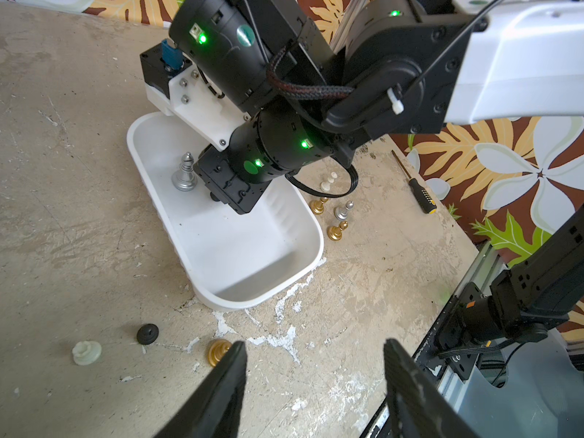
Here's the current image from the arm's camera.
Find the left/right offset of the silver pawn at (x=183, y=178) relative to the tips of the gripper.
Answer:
left by 174 millimeters
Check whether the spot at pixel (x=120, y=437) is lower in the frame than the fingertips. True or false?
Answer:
true
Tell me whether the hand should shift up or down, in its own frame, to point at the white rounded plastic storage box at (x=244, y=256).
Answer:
down
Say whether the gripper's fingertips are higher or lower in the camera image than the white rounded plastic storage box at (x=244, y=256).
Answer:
lower
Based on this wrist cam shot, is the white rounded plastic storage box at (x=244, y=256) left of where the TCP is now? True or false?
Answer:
true
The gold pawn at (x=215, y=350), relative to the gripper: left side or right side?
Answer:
left
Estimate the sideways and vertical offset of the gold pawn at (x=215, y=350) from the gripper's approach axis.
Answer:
left by 104 millimeters / down by 139 millimeters
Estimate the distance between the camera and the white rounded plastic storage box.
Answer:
323 millimeters
